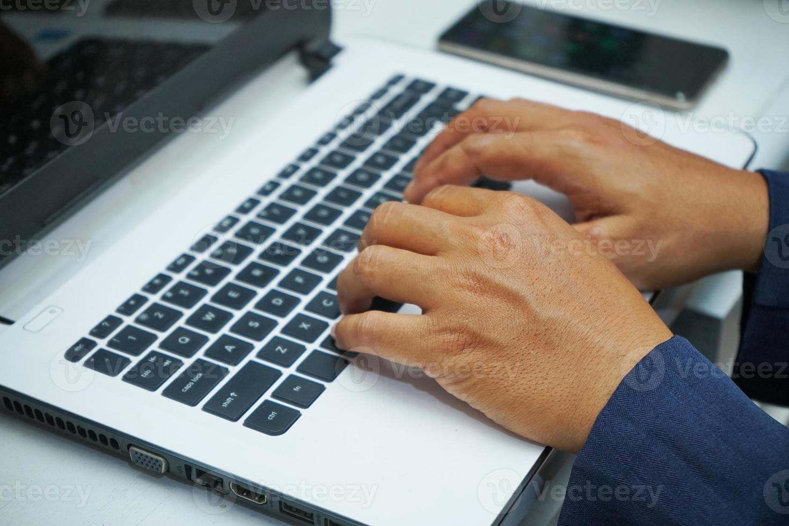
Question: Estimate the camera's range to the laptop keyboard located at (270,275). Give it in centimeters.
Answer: Its depth is about 62.8 centimeters.

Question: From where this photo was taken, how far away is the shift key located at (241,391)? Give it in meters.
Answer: Depth: 0.559 meters.

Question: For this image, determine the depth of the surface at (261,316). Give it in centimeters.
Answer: That's 60.0 centimeters.

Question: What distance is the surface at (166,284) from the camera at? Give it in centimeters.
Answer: 62.1 centimeters.

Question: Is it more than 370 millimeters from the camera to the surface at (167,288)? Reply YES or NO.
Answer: YES.

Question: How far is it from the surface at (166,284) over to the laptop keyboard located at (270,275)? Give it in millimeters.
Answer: I'd say 55 millimeters.

